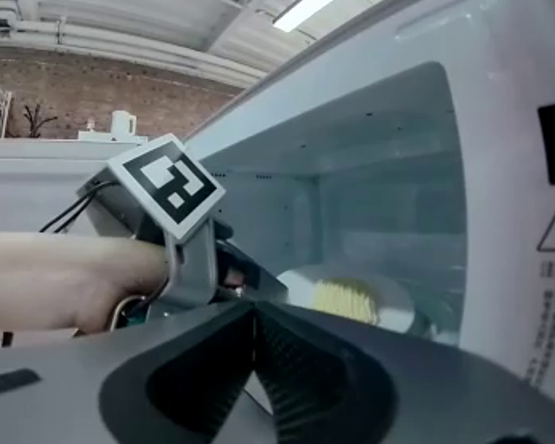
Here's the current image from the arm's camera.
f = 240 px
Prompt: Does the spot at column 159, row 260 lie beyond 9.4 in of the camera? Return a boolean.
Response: false

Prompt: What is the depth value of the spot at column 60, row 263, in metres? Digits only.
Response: 0.102

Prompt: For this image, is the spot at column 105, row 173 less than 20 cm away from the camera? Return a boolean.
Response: true

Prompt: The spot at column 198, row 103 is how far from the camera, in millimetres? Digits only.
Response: 2435

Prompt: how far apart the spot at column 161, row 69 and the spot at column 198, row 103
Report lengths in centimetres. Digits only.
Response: 56.3

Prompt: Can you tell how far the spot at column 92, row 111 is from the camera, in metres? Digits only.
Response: 1.739

